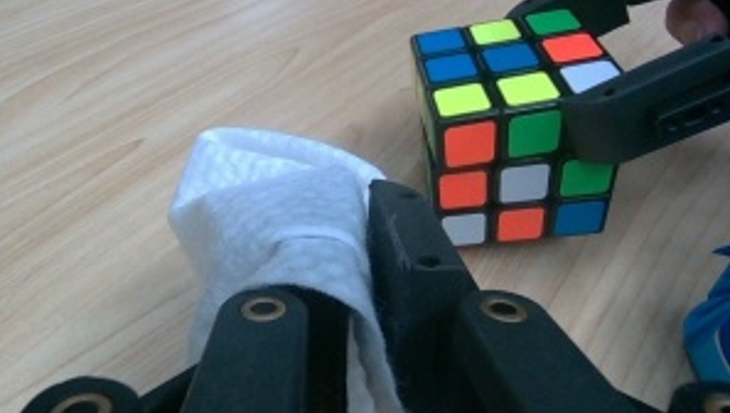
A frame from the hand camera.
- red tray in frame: no
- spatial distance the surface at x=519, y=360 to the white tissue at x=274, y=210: 2 inches
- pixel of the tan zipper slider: no tan zipper slider in this image
